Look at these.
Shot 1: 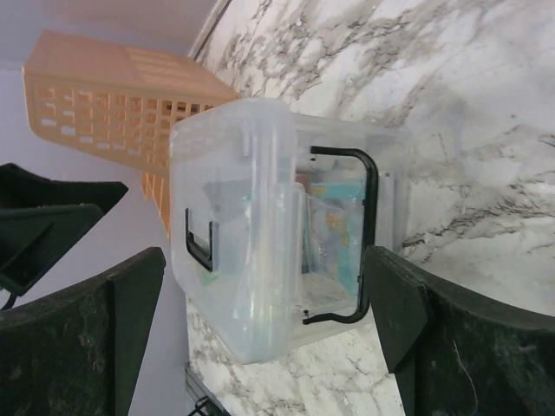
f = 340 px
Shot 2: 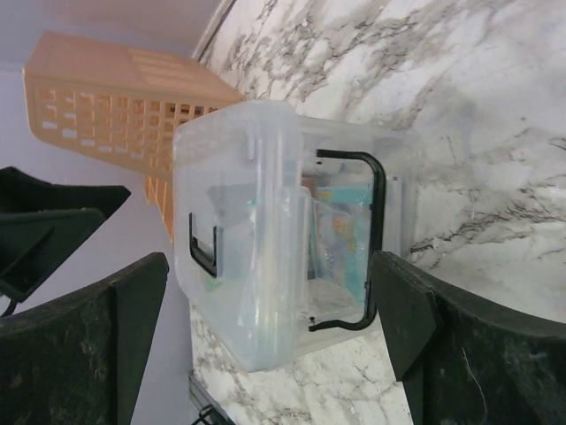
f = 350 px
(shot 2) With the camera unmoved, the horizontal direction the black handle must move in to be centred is left.
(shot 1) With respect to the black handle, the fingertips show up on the left side of the frame.
